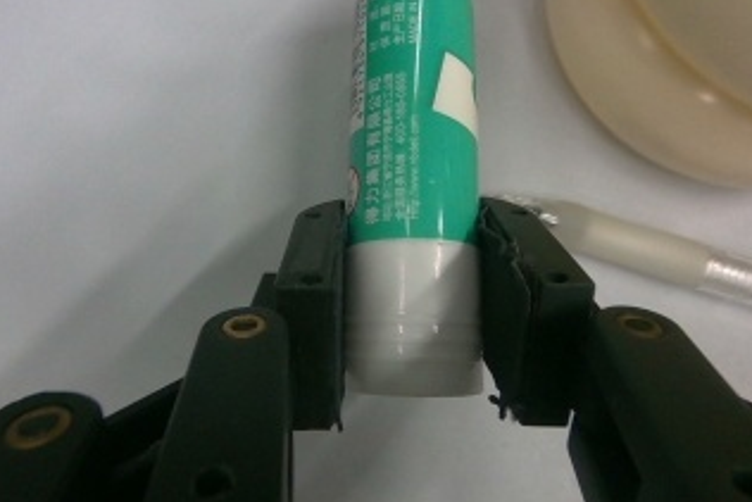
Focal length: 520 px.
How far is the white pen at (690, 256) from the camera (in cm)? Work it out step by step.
Real size ≈ 1.1 cm
Opposite edges: (680, 284), (696, 241)
Size in pixels = sqrt((696 - 680)^2 + (284 - 241)^2) = 46 px
Depth = focal length * real size / size in pixels = 520 * 1.1 / 46 = 12.4 cm
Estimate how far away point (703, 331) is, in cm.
13.2
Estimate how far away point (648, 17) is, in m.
0.108
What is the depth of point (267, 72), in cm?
14.0
